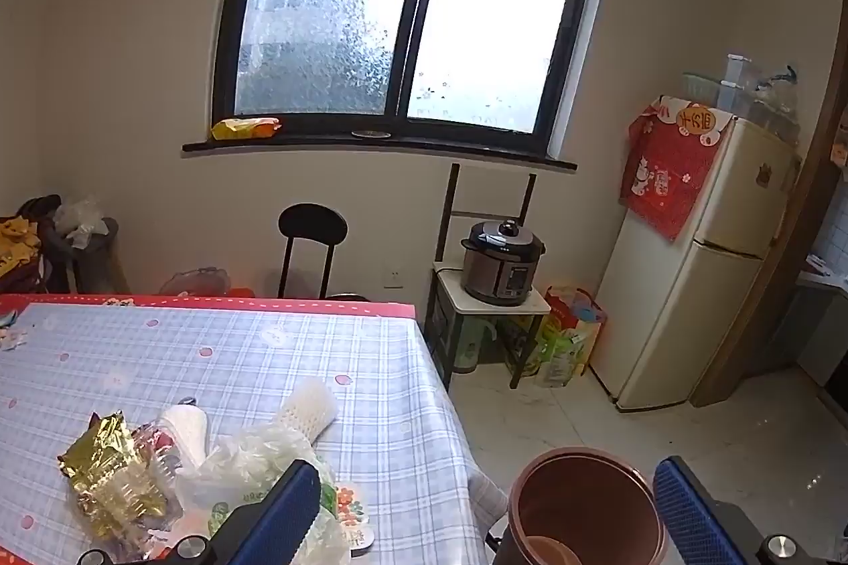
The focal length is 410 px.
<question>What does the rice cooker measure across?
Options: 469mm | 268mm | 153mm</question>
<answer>268mm</answer>
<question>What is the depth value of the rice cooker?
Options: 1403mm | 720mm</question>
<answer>1403mm</answer>
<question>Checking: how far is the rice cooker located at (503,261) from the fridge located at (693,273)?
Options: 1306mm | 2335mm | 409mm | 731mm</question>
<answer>731mm</answer>
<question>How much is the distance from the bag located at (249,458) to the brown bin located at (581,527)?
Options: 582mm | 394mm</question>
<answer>582mm</answer>
